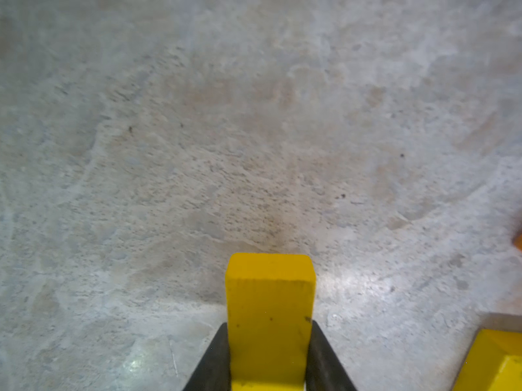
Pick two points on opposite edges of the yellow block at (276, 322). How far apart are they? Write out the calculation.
Real size ~ 2.8 cm
Opposite edges: (227, 322), (311, 322)
Apparent size = 311 - 227 = 84 px
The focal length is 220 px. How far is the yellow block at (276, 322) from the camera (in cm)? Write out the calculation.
Distance = focal length * real size / apparent size = 220 * 2.8 / 84 = 7.3 cm
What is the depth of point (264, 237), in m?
0.095
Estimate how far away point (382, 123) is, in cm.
8.2
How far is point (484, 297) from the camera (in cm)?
10.0
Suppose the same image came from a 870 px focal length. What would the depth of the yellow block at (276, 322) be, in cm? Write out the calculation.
Distance = focal length * real size / apparent size = 870 * 2.8 / 84 = 29.0 cm
